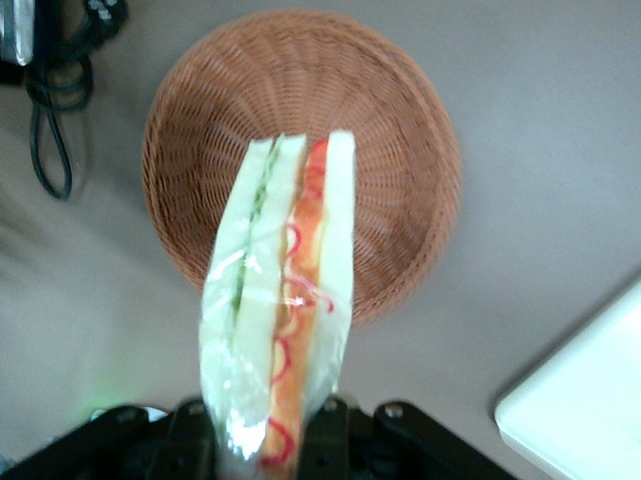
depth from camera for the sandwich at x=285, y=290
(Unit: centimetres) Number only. 12.2
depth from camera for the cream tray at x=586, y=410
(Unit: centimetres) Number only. 44.0
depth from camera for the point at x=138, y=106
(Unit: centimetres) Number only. 40.7
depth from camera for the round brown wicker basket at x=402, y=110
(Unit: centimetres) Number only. 34.6
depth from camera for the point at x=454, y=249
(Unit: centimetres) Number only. 40.7
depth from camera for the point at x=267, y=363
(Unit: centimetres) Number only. 11.1
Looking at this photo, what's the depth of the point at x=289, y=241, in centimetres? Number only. 13.1
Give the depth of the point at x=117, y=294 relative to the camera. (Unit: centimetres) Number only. 48.6
